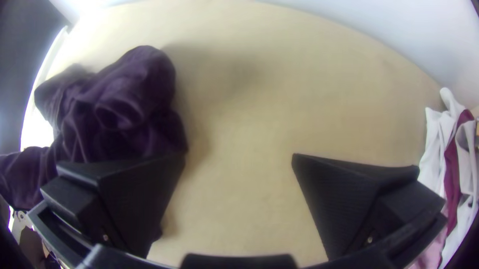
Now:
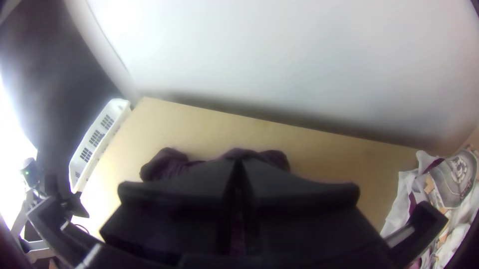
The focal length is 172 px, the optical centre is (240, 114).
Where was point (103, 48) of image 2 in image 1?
out of view
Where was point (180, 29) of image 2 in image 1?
out of view
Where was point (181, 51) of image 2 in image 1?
out of view
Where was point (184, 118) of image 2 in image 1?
[107, 20]
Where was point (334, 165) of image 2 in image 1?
[327, 66]
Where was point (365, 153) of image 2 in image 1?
[378, 60]
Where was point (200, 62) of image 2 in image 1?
out of view
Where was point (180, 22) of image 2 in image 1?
out of view
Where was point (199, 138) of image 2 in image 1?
[115, 36]
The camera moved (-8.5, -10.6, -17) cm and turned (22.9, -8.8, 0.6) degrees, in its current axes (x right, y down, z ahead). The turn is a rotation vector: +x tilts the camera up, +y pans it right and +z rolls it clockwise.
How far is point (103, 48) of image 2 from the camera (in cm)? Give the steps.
Match in image 1: out of view, so can't triangulate
Estimated depth ≈ 86.4 cm
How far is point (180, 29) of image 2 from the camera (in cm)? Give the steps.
Match in image 1: out of view, so can't triangulate
Estimated depth ≈ 48.4 cm
